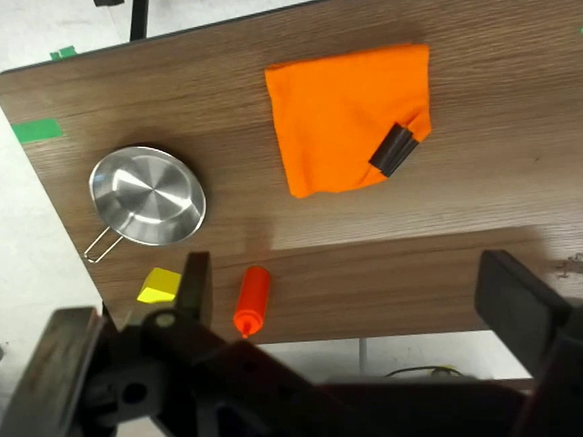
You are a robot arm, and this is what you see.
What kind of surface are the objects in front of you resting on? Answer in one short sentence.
They are resting on a brown tabletop with a wood-grain look.

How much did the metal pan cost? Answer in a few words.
Can't tell from the photo.

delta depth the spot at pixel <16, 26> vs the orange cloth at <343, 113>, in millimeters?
784 millimeters.

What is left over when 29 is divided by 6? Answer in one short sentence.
The remainder is 5.

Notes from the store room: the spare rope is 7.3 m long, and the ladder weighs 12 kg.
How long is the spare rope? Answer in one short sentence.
The spare rope is 7.3 m long.

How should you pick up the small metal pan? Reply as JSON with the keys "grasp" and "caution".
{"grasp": "close the jaws on the wire handle or the rim", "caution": "keep it level and grip firmly so the smooth metal does not slip"}

